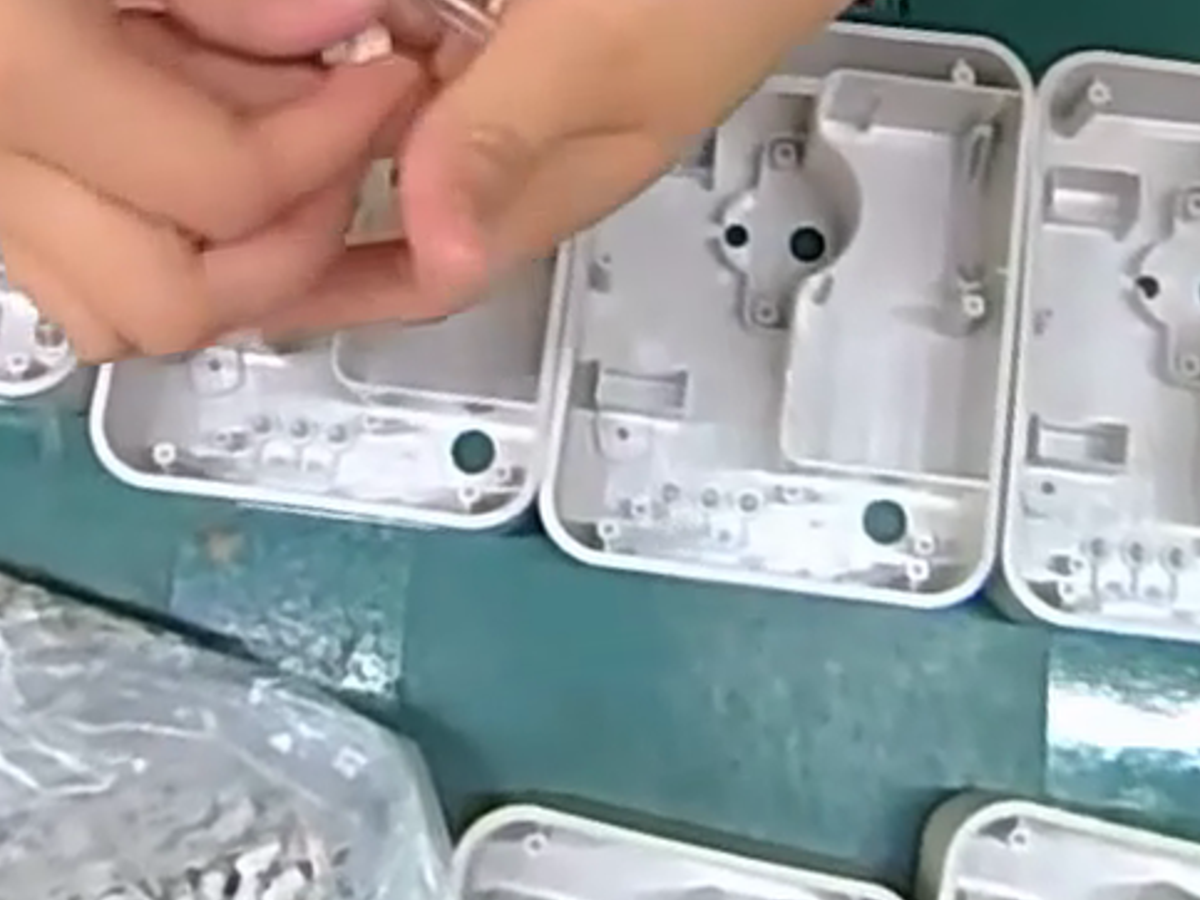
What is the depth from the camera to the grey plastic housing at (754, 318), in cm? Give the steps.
Edges: (843, 27), (843, 602)
Physical size parallel to the image plane ≈ 13.3 cm
Size in the image = 602 - 27 = 575 px
Focal length ≈ 1770 px
Distance = focal length × physical size / size in the image = 1770 × 13.3 / 575 = 40.9 cm
